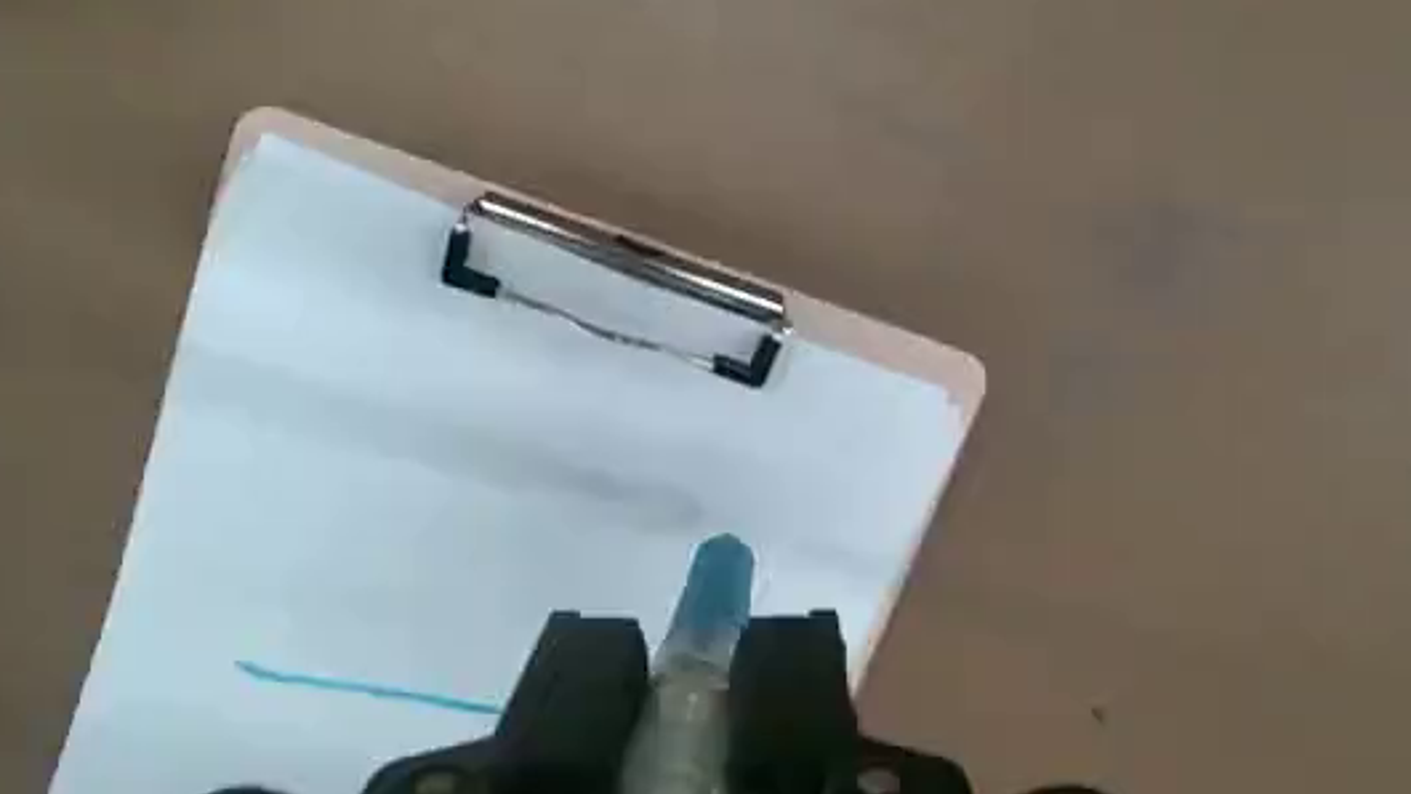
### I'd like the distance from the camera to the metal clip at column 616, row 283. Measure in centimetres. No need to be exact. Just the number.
29

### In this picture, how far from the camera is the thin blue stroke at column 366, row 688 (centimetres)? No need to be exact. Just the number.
31

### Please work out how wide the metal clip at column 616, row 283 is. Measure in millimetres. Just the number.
28

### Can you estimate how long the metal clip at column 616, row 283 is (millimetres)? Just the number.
98

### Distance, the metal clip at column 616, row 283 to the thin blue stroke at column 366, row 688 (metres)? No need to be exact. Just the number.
0.15

